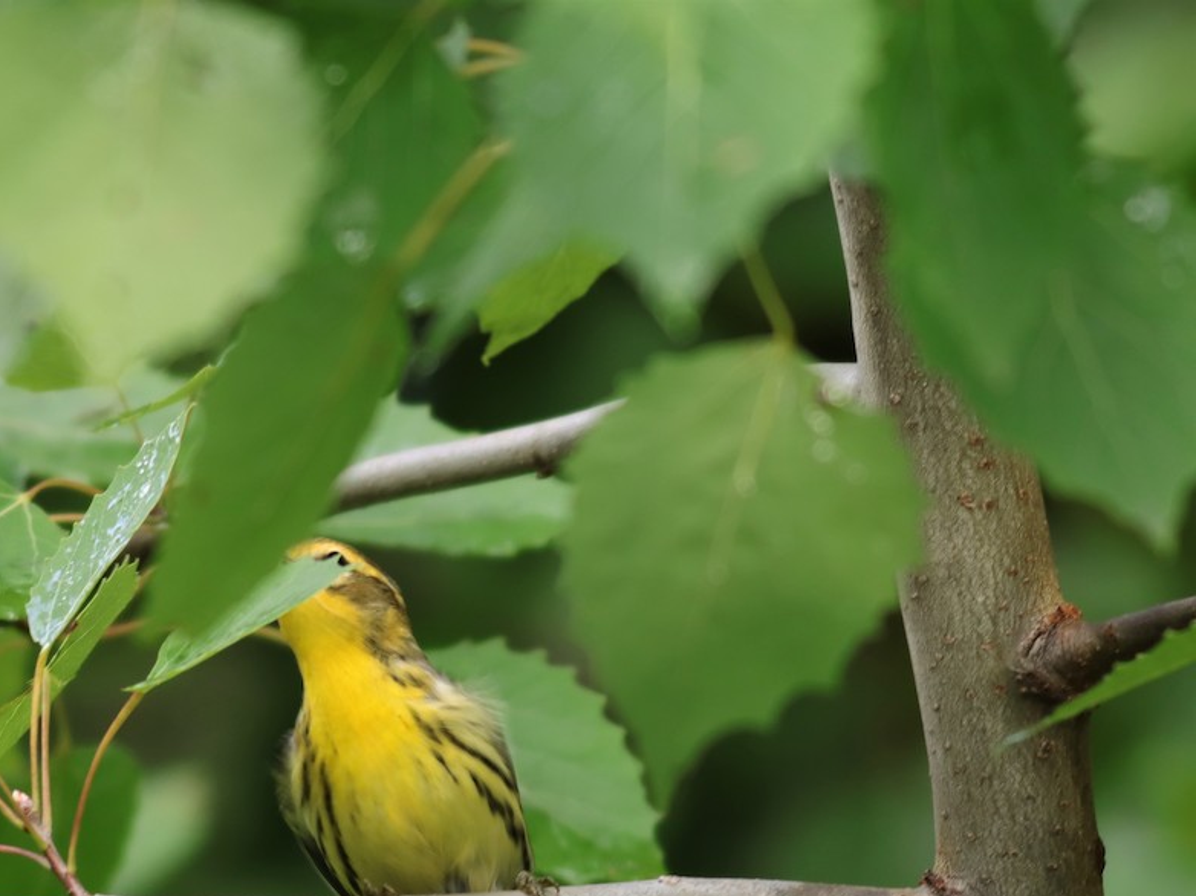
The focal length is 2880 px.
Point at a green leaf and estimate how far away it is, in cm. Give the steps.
Position in the image: (731, 543)
Opposite edges: (652, 774), (799, 357)
Size in pixels = √((799 − 652)² + (774 − 357)²) = 442 px
True size ≈ 6.7 cm
Distance from the camera = focal length × true size / size in pixels = 2880 × 6.7 / 442 = 43.7 cm
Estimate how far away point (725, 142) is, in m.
0.411
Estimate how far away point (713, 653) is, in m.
0.435
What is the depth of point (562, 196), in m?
0.413
